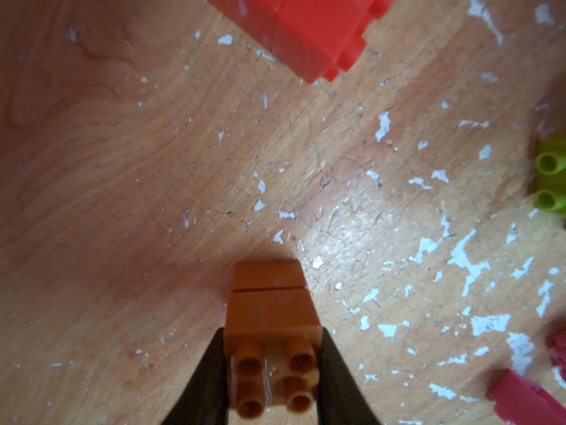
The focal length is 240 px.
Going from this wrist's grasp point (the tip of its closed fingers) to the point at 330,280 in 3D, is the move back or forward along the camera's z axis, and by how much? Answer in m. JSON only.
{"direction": "forward", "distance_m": 0.023}

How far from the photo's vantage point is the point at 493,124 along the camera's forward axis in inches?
4.17

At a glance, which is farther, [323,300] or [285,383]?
[323,300]

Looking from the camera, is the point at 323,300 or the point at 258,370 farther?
the point at 323,300

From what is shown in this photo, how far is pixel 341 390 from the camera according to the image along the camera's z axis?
0.218ft

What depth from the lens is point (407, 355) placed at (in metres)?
0.14

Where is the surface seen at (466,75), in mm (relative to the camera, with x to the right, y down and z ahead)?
(74, -52, 99)

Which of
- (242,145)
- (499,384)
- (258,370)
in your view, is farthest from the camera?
(499,384)

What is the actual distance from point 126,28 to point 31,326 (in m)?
0.13

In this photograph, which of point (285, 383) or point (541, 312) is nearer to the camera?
point (285, 383)

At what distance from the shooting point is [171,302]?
113 mm

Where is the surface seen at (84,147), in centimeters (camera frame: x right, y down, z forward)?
(-7.8, -2.4, 8.9)

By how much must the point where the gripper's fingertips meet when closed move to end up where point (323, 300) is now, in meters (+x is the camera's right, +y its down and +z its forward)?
(0.025, -0.006, 0.025)

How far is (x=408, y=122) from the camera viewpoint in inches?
4.00

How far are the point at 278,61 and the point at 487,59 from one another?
0.09 m

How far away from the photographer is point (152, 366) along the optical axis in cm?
12.2

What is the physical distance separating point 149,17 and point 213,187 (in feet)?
0.20

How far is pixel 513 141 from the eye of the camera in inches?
4.30

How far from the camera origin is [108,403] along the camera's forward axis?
12.6 cm

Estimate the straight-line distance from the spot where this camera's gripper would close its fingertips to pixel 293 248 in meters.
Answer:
0.04

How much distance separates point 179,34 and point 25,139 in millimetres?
71

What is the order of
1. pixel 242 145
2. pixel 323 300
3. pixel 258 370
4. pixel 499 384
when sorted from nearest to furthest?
pixel 258 370 < pixel 242 145 < pixel 323 300 < pixel 499 384

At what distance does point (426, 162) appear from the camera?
0.352 feet

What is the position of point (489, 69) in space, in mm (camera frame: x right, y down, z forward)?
(84, -55, 99)

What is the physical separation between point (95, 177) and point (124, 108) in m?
0.03

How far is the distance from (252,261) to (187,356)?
0.06 meters

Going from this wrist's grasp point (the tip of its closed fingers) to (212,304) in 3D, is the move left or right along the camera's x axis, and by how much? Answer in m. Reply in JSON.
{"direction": "left", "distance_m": 0.030}
